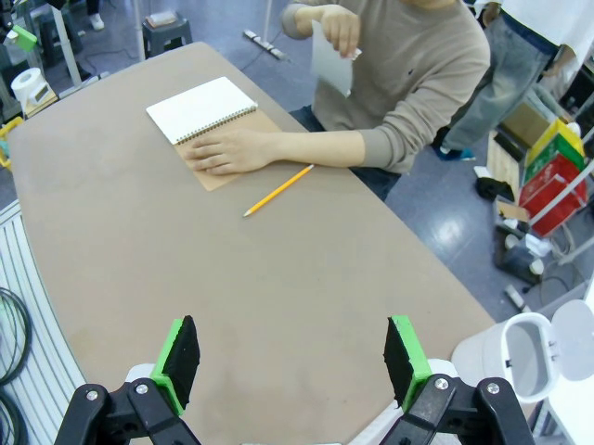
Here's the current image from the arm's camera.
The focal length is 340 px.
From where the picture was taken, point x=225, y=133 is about 0.658m away.
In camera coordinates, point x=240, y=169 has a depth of 0.600m.
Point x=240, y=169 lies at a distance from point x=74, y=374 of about 0.511m.
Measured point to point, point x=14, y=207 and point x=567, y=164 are 2.662m apart.
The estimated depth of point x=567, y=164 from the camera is 1.628m.
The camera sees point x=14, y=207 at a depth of 0.647m.
